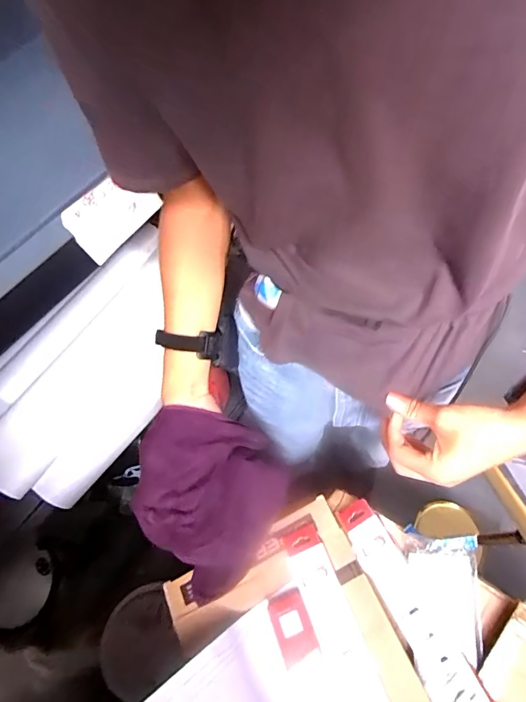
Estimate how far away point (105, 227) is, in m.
0.551
